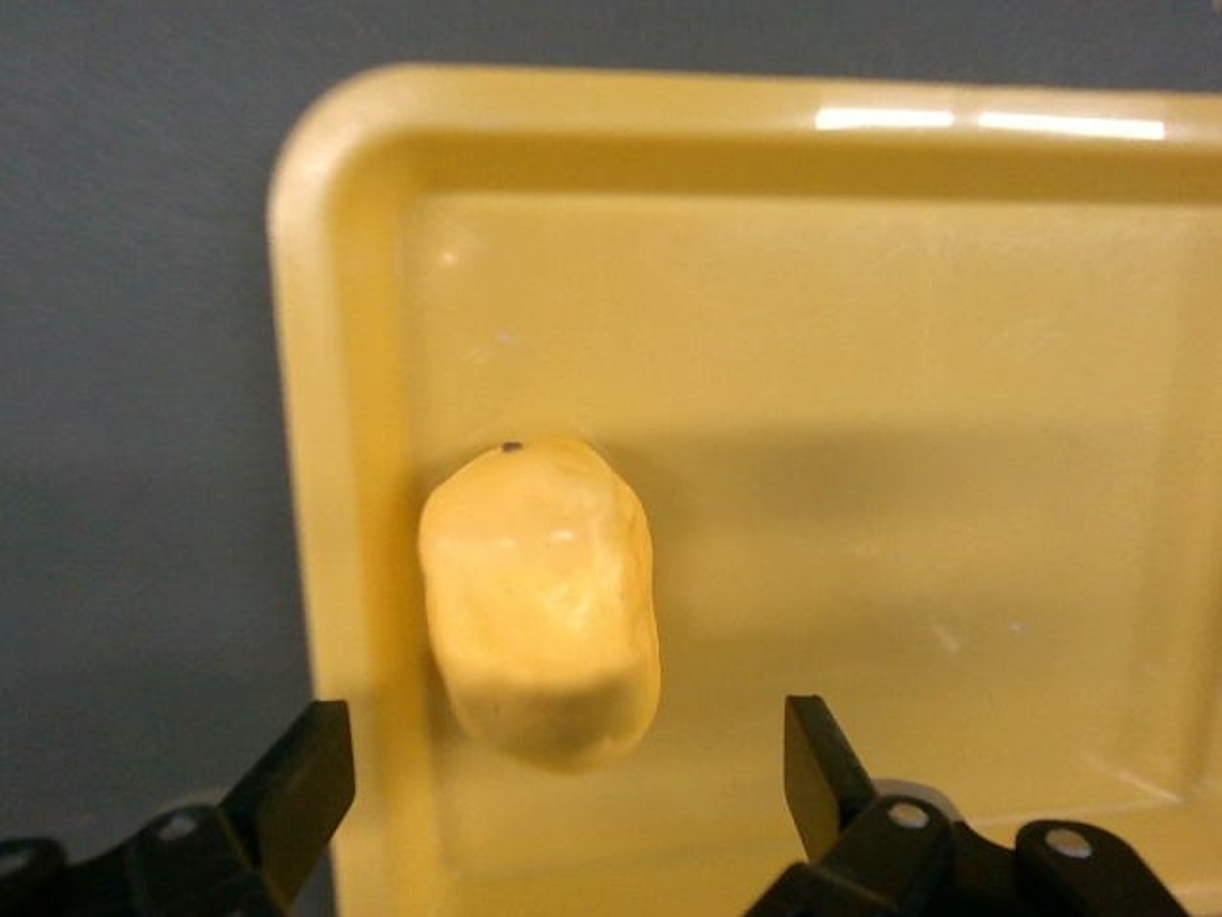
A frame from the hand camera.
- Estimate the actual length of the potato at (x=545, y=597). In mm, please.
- 82 millimeters
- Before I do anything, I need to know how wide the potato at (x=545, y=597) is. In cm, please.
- 5.7 centimeters
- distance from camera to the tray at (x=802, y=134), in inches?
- 7.5 inches
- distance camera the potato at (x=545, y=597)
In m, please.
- 0.173 meters
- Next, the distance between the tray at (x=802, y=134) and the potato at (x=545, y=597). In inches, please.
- 5.3 inches
